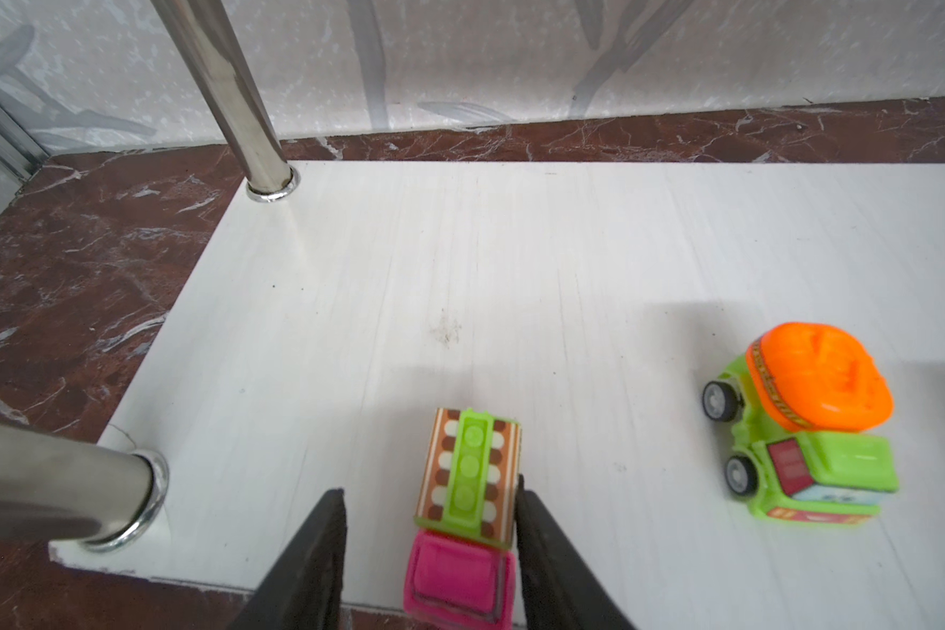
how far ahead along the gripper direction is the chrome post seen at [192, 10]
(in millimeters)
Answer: 114 mm
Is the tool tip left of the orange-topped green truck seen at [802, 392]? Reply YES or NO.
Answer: YES
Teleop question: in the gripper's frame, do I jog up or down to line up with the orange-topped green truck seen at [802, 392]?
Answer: up
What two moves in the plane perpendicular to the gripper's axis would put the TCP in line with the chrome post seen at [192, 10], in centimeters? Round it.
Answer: 9 cm left, 12 cm up
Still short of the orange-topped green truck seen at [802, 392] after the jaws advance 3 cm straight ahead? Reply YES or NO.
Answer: NO
